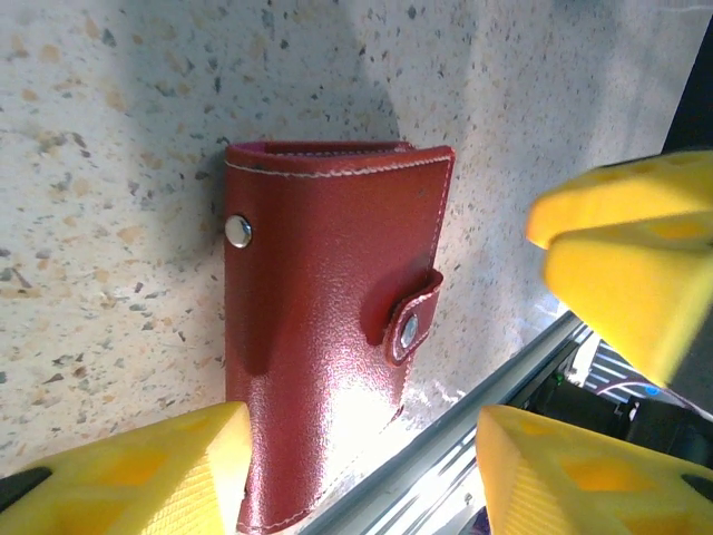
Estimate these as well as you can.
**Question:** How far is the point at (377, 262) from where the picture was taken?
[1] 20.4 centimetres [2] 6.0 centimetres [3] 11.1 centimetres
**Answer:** [3] 11.1 centimetres

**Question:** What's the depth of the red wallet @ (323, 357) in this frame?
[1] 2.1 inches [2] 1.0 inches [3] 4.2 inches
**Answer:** [3] 4.2 inches

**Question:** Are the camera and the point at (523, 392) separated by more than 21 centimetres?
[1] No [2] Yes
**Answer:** [2] Yes

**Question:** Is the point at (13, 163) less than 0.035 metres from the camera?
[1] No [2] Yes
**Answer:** [1] No

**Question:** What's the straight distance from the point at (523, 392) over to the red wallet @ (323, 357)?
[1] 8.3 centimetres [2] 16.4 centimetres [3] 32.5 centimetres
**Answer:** [3] 32.5 centimetres

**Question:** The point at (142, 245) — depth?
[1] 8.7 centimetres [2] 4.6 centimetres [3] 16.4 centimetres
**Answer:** [1] 8.7 centimetres

